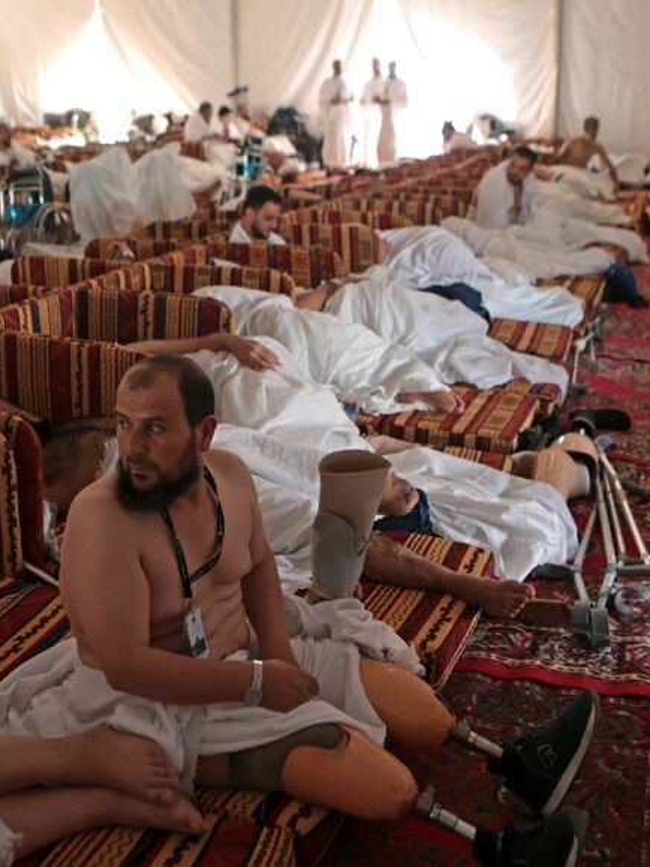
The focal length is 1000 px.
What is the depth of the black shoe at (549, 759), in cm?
187.9
